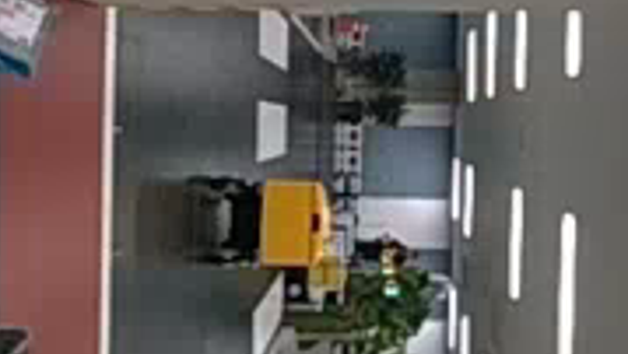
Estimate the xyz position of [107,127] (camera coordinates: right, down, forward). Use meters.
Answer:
(-0.812, -0.198, 3.009)

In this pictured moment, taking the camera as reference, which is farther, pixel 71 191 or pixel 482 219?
pixel 482 219

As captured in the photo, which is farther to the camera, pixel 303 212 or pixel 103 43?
pixel 303 212

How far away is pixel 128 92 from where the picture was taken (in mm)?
3265

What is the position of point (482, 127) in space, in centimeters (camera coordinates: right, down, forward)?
(215.4, -63.9, 964.6)

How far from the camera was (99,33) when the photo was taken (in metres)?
2.92

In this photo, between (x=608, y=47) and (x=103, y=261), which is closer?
(x=103, y=261)

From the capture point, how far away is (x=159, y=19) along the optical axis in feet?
12.05

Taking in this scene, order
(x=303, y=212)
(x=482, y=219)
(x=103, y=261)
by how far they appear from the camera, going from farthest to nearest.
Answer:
(x=482, y=219)
(x=303, y=212)
(x=103, y=261)

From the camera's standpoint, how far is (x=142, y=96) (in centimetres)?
348.2

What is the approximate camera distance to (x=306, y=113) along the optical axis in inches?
395.52

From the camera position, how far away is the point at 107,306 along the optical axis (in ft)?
10.14

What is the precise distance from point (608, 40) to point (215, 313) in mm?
3335

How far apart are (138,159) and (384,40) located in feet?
25.49

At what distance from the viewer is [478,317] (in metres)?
9.75

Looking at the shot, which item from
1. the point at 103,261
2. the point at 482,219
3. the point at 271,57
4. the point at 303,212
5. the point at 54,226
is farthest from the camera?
the point at 482,219

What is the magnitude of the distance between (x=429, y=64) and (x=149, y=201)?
7.64 meters

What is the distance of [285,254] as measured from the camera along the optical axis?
4795 millimetres

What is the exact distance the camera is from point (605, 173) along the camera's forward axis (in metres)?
5.33

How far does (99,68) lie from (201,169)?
1778mm

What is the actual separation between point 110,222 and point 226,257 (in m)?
1.83

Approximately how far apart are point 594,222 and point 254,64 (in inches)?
118.20

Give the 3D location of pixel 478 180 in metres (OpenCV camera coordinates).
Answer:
(2.119, 0.033, 9.737)
